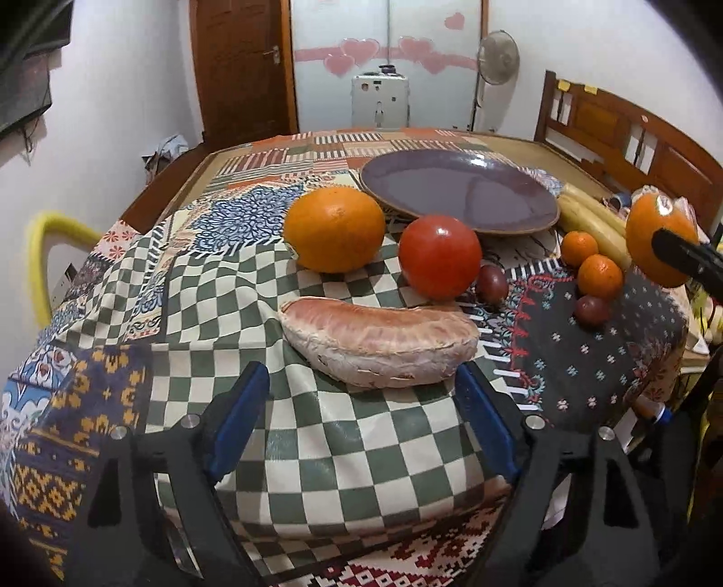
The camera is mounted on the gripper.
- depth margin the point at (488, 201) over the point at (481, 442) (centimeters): 16.1
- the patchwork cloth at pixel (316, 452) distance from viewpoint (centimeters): 10.1
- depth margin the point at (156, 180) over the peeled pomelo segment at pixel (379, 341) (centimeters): 49.9
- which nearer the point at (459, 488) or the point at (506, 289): point at (459, 488)
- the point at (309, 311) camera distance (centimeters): 13.0
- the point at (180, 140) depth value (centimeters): 136.0
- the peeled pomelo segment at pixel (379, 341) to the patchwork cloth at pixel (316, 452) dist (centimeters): 5.5
